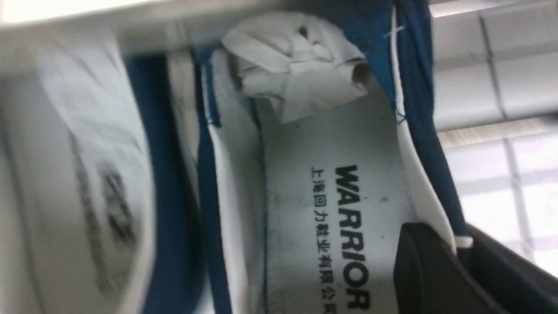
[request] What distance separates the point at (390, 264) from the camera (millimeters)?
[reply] 123
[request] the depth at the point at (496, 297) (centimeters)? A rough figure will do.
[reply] 9
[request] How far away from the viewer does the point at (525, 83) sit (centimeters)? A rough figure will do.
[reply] 24
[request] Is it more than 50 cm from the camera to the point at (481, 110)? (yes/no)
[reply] No.
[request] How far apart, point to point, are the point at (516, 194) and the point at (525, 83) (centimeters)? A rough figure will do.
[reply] 7
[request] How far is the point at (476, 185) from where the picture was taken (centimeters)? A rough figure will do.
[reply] 23
